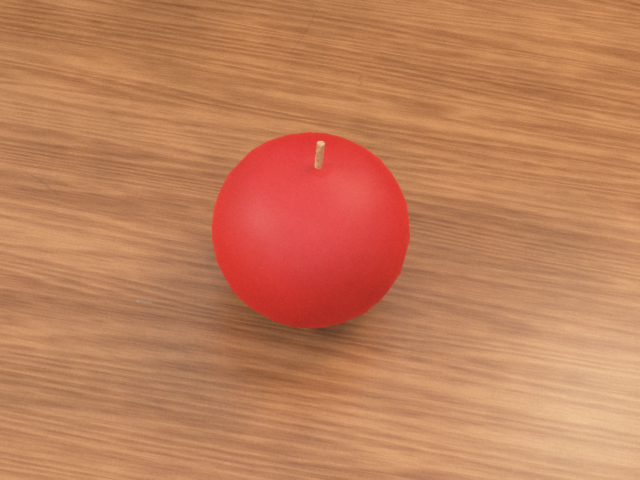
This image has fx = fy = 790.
Estimate the camera's range to the spot at [357, 238].
(1) 50 centimetres
(2) 25 centimetres
(2) 25 centimetres

What's the range from the camera to the spot at [385, 265]?
(1) 15 centimetres
(2) 26 centimetres
(2) 26 centimetres

What's the z-distance of the spot at [299, 266] from the camera?
(1) 54 centimetres
(2) 25 centimetres
(2) 25 centimetres

